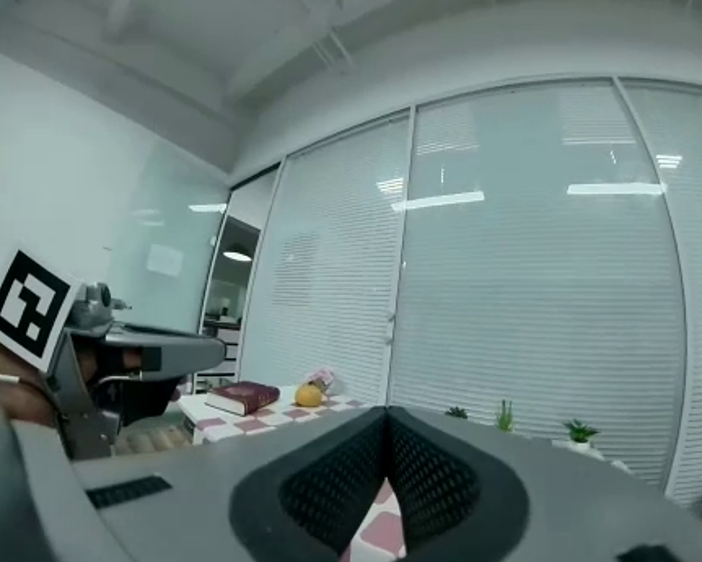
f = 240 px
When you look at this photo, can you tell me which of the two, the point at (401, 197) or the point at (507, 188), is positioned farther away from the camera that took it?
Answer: point at (401, 197)
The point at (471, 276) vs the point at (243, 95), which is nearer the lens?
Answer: point at (471, 276)
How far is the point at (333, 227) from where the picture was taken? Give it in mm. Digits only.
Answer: 1322
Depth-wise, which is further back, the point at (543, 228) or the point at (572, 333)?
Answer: point at (543, 228)
